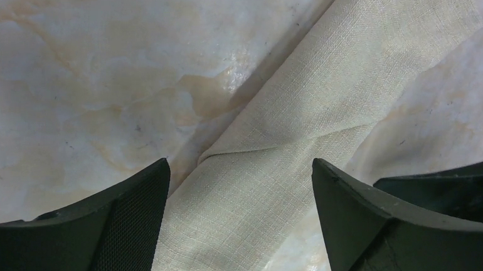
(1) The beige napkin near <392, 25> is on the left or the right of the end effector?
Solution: Right.
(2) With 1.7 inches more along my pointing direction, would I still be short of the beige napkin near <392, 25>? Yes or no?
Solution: Yes.
